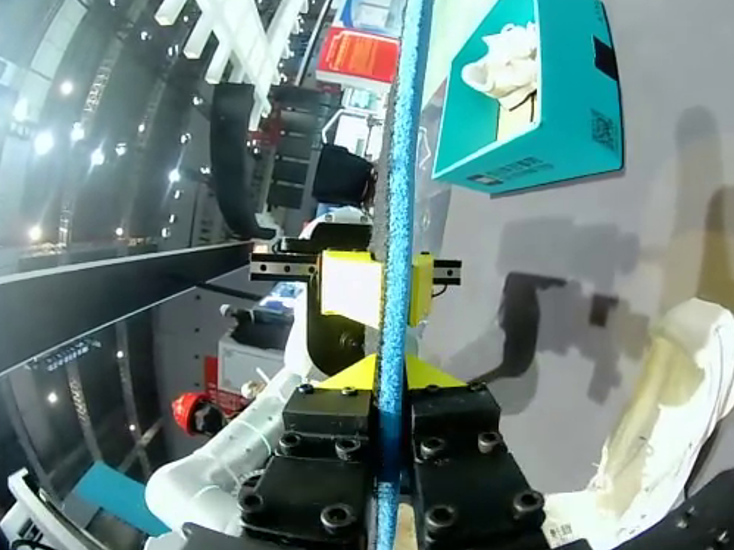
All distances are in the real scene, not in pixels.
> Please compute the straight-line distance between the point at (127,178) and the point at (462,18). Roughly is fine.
Roughly 6.4 m.
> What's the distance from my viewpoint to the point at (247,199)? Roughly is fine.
Roughly 7.0 m.
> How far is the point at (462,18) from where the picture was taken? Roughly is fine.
Roughly 2.9 m.
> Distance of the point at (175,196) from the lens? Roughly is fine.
Roughly 6.1 m.
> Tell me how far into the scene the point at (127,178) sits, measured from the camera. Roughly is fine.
Roughly 4.6 m.
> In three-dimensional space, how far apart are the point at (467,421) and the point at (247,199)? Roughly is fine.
Roughly 7.7 m.
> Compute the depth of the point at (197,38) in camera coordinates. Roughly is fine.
Roughly 4.4 m.
